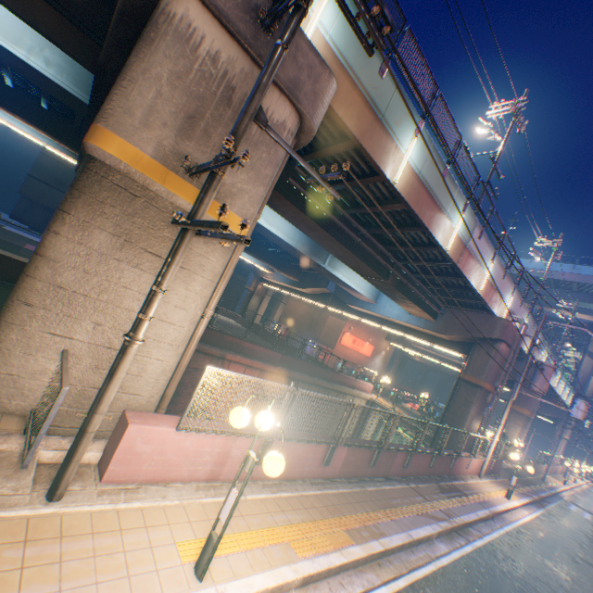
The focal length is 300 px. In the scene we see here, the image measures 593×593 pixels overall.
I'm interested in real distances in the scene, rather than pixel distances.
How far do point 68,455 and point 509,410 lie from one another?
115 feet

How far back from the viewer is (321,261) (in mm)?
21094

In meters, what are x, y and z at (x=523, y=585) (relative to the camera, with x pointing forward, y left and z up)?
(7.84, -5.99, -7.63)

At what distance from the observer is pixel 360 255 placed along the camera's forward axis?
15359mm

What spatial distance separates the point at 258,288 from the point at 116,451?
38.7 meters

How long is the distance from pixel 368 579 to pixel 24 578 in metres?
5.34

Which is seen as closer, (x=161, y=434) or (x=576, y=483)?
(x=161, y=434)

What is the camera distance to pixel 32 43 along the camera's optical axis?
1060 cm

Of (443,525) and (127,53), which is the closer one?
(127,53)

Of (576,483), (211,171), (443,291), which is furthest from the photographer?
(576,483)

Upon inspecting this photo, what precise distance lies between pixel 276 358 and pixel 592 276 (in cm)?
4580

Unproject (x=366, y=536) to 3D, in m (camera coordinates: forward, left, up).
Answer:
(6.43, -1.52, -5.19)

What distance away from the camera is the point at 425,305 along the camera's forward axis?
20.4 m

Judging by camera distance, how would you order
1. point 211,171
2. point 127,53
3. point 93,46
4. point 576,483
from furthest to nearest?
point 576,483
point 93,46
point 127,53
point 211,171

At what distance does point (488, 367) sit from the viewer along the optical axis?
18.8 metres

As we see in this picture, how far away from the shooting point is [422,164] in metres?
11.1

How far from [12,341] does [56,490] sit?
95.6 inches

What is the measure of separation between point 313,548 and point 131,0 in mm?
10547

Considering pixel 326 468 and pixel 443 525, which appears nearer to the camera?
pixel 326 468

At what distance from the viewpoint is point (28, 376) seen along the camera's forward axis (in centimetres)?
495

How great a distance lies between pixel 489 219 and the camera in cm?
1530

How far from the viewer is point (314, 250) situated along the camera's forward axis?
20.5 m

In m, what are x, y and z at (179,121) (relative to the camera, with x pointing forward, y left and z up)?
(5.41, 2.14, 3.19)
